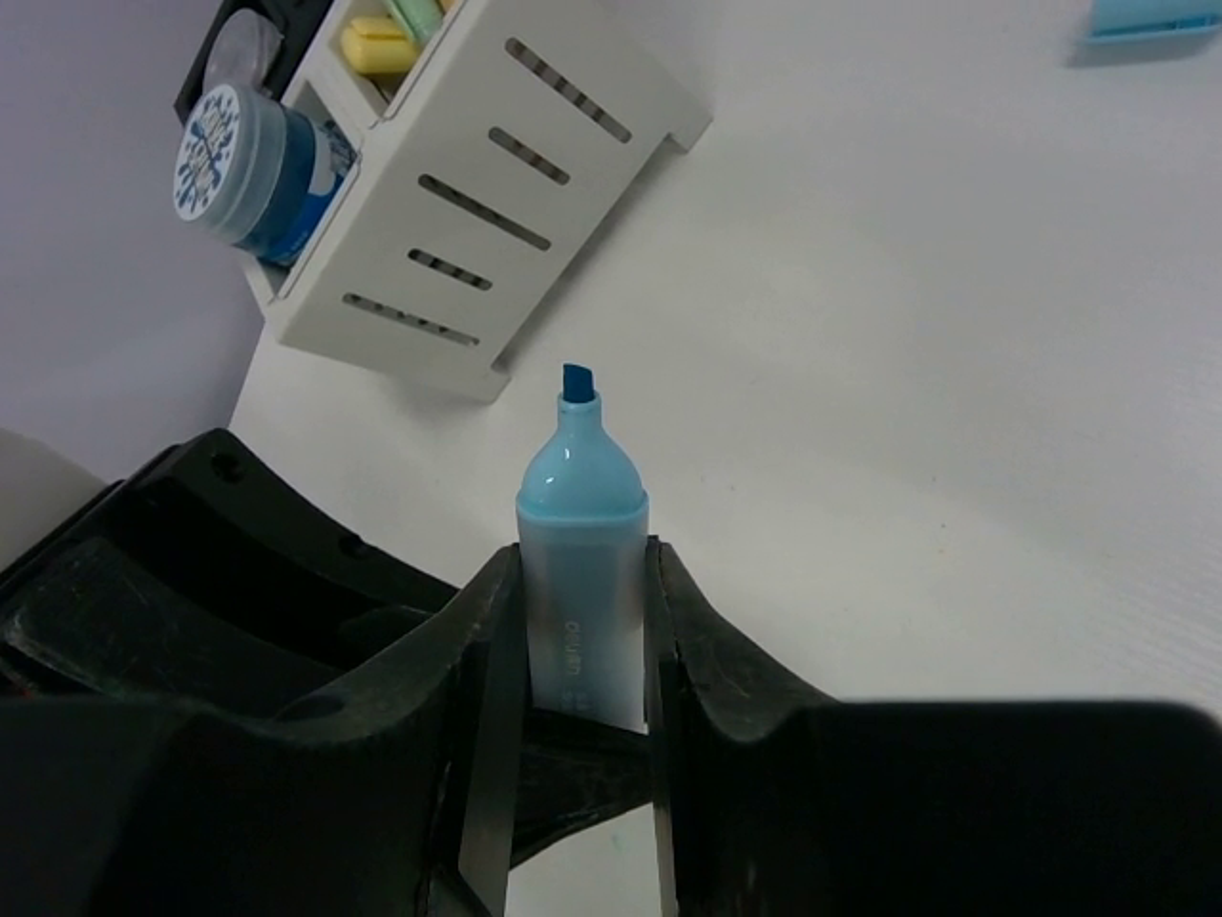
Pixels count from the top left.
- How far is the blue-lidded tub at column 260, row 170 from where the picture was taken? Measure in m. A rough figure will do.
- 0.30 meters.
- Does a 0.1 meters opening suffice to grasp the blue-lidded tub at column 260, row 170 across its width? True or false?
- True.
